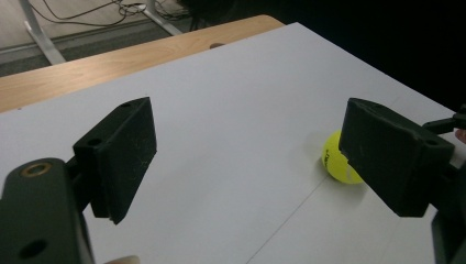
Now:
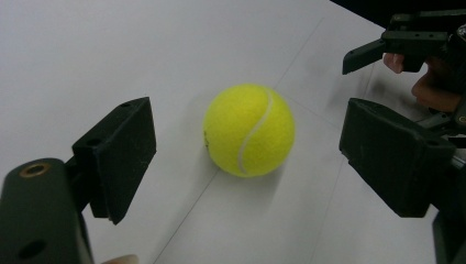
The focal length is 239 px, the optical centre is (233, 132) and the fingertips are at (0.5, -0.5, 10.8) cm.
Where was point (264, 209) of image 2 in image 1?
[351, 209]
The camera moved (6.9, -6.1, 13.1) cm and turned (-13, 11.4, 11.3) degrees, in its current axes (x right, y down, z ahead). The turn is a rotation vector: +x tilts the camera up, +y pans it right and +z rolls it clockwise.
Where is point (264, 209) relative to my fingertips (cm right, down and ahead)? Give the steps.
Same point in image 1: (351, 209)
Lens distortion: small
Corrected for the turn = (351, 209) rotated by (13, -11.4, -11.3) degrees = (300, 132)
Disparity in y = 132 − 209 = -77 px
Pixels from centre = 132 − 132 = 0 px
Depth = (focal length × move down − pixels from centre × move ahead) ÷ disparity = (239 × (-6.1) − 0 × 13.1) ÷ (-77) = (-1457.9 − 0) ÷ (-77) = -1457.9 ÷ (-77) = 18.9 cm
Right of the camera = (x − centre x) × depth ÷ focal length = (264 − 233) × 18.9 ÷ 239 = 2.5 cm
Down from the camera = (y − centre y) × depth ÷ focal length = (209 − 132) × 18.9 ÷ 239 = 6.1 cm
From the fingertips = (right, down, depth) − fingertips = (2.5, 6.1, 18.9) − (0.5, -0.5, 10.8) = (2.0, 6.6, 8.1) cm
Between the fingers? no
